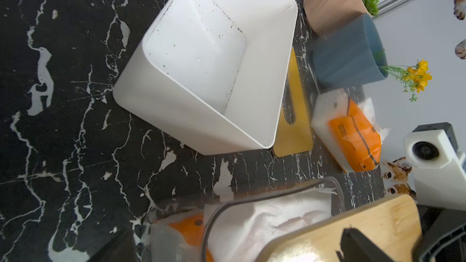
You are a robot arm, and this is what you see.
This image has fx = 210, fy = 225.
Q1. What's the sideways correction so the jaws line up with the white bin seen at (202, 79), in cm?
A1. left 4.9

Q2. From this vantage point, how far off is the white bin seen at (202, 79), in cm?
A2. 26.8

